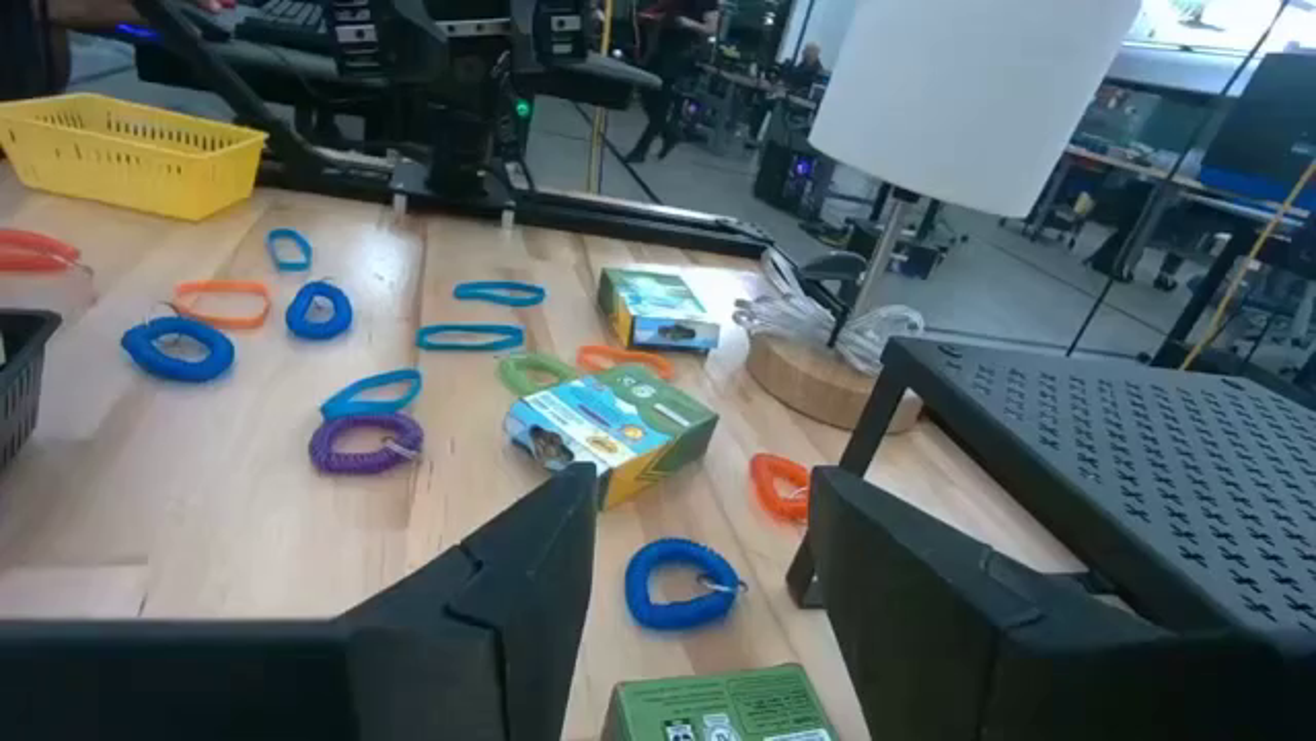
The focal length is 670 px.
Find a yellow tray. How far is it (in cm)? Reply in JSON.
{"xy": [97, 147], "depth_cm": 49.0}
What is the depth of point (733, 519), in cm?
36.0
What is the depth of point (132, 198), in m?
0.51
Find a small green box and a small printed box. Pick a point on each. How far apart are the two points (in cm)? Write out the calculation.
Small green box: pixel (743, 707), depth ~ 22.2 cm
Small printed box: pixel (650, 307), depth ~ 52.2 cm
Gap across the image ~ 16.6 cm
Depth gap = 52.2 - 22.2 = 30.0 cm
Distance = sqrt(gap across the image**2 + depth gap**2) = sqrt(16.6**2 + 30.0**2) = 34.3 cm
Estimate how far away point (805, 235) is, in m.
4.24
